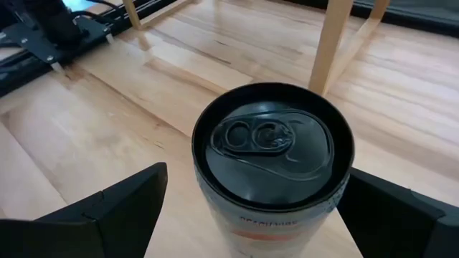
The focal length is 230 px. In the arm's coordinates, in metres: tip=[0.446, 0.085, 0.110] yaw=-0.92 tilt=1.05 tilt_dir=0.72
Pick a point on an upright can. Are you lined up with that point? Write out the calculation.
Upright can: at (272, 161)
Where the gripper would land if lowered straight down: (249, 169)
Error right in the picture ≈ 0.009 m
Error up in the picture ≈ -0.009 m (measured in the arm's xy plane; from this camera angle, the point appears above the landing spot)
Picture right, in the arm's axes = (cos(yaw), sin(yaw)) = (cos(-0.92), sin(-0.92)) = (0.606, -0.796)
Picture up, in the arm's axes = (-sin(yaw), cos(yaw)) = (0.796, 0.606)
Move = error right * picture right + error up * picture up = 0.009 * (0.606, -0.796) + (-0.009) * (0.796, 0.606) = (-0.002, -0.013) m
New position = tip + move = (0.446, 0.085) + (-0.002, -0.013) = (0.444, 0.072) m
Length of the move = sqrt((-0.002)^2 + (-0.013)^2) = 0.013 m
Lined up (within 0.02 m)? 0.013 < 0.02, so yes
